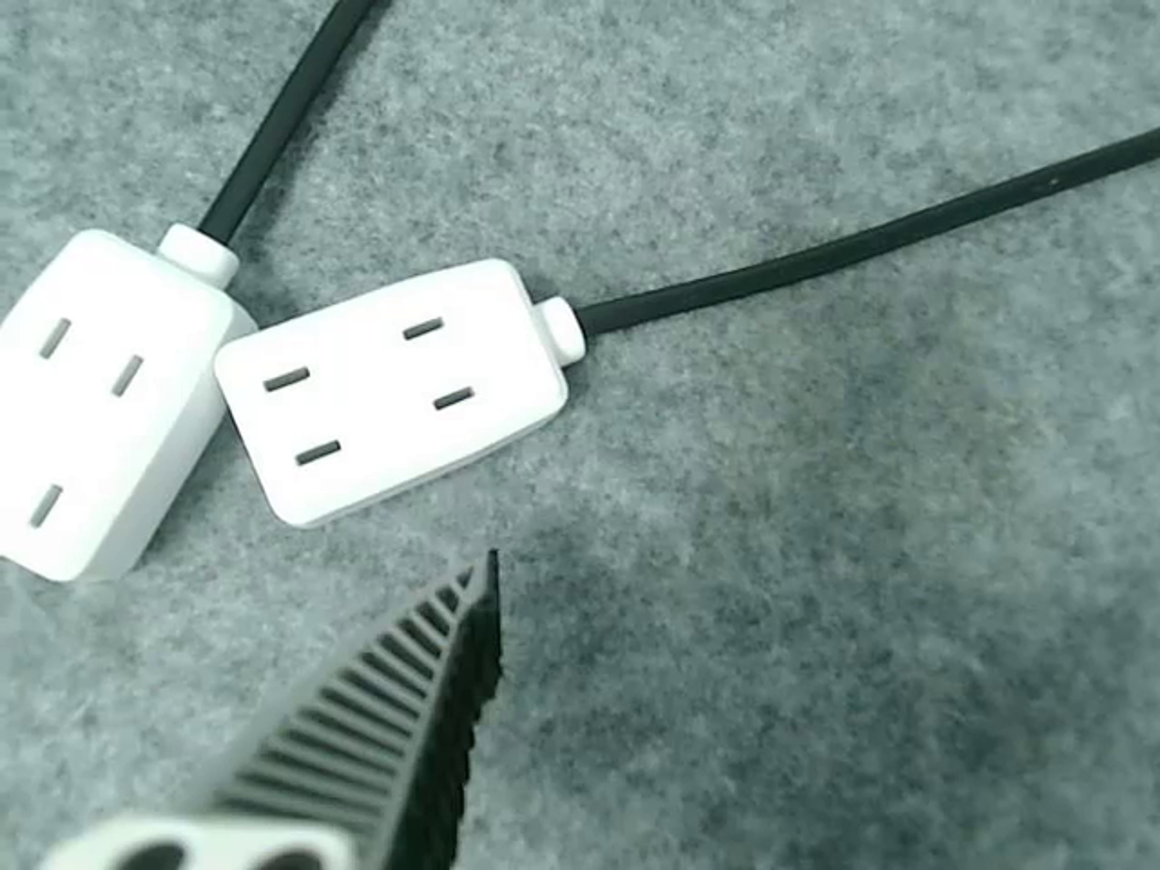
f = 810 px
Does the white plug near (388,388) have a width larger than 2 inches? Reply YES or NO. NO
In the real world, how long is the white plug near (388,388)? Looks like 2.2 inches.
